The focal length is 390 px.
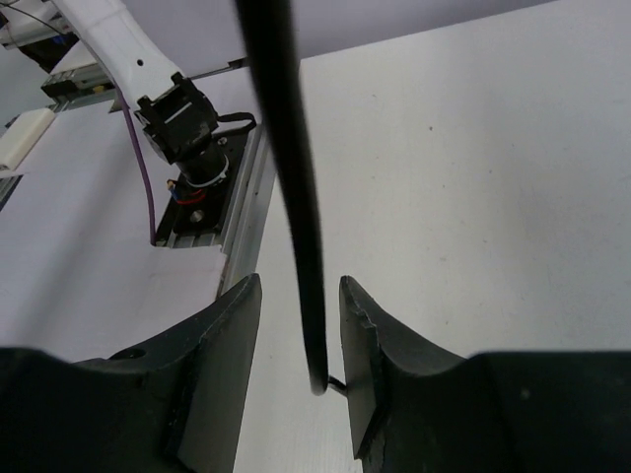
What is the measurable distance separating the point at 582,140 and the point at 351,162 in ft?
0.85

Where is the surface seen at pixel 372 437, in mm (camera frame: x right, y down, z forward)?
(11, 37, 73)

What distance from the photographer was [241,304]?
112 mm

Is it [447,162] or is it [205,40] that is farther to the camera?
[205,40]

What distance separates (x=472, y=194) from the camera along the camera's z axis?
416mm

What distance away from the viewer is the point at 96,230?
0.58 meters

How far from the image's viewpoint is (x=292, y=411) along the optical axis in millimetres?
335

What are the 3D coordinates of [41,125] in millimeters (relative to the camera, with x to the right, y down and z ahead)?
(-596, -254, 831)

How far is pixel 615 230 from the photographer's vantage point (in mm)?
347

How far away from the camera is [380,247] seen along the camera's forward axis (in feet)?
1.34

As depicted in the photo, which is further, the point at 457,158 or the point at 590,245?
the point at 457,158

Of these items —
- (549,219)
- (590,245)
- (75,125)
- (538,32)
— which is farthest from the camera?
(75,125)

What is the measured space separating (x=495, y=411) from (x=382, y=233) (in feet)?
1.29

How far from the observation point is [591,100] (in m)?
0.45

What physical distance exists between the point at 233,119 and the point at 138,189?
0.608 feet

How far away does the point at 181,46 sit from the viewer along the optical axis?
2.386 feet

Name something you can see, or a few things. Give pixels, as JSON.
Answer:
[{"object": "cord", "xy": [294, 187]}]

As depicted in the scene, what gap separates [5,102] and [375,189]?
1.47 metres
